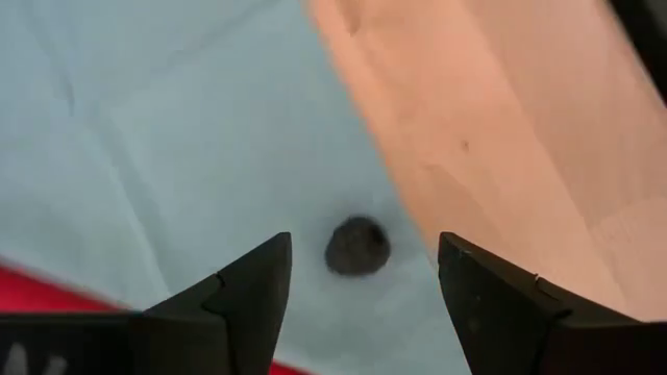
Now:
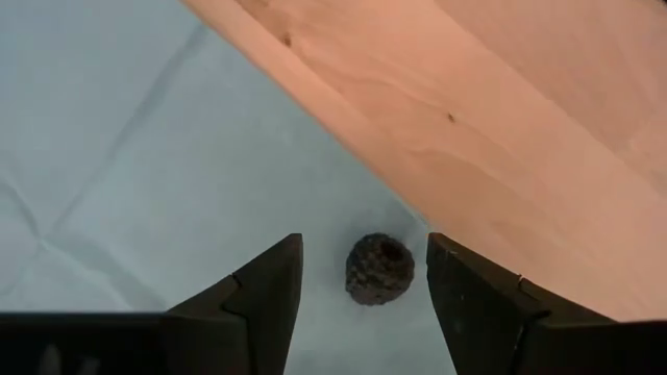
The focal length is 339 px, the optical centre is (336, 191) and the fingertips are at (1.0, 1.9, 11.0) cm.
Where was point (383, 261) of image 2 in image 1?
[368, 242]
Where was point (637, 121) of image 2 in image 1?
[614, 206]
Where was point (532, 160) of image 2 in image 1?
[516, 204]
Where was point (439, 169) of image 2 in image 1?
[439, 184]
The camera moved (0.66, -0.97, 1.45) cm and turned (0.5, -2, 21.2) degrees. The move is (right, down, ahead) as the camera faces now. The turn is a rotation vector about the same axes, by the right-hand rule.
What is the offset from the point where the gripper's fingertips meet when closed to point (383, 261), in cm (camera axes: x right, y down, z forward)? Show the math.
In image 1: (368, 242)
Lens distortion: small
Corrected for the turn = (368, 242) rotated by (-0.5, 2, -21.2) degrees = (397, 228)
Shift in y = 228 − 261 = -33 px
Pixels from centre = 228 − 191 = 37 px
Depth = (focal length × move down − pixels from centre × move ahead) ÷ shift = (339 × (-0.97) − 37 × 1.45) ÷ (-33) = (-328.83 − 53.65) ÷ (-33) = -382.48 ÷ (-33) = 11.6 cm
Right of the camera = (x − centre x) × depth ÷ focal length = (383 − 336) × 11.6 ÷ 339 = 1.6 cm
Down from the camera = (y − centre y) × depth ÷ focal length = (261 − 191) × 11.6 ÷ 339 = 2.4 cm
Offset = (right, down, depth) − fingertips = (1.6, 2.4, 11.6) − (1.0, 1.9, 11.0) = (0.6, 0.5, 0.6) cm
Between the fingers? yes
